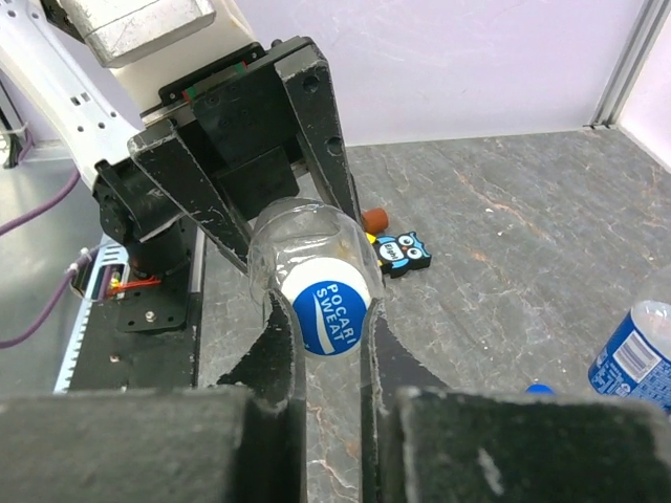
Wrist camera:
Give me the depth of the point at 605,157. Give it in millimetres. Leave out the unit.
718

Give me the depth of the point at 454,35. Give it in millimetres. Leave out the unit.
711

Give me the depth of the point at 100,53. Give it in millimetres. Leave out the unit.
143

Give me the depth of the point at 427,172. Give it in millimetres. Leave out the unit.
685

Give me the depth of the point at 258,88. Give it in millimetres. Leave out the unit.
200

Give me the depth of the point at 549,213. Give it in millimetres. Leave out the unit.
617

